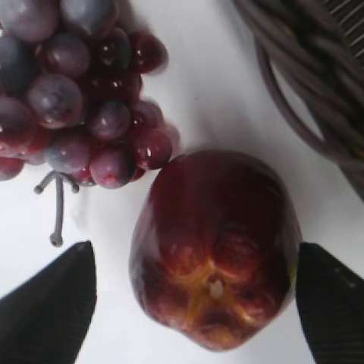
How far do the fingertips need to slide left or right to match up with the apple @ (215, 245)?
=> Right 0.005 m
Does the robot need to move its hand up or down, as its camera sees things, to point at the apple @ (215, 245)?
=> Up
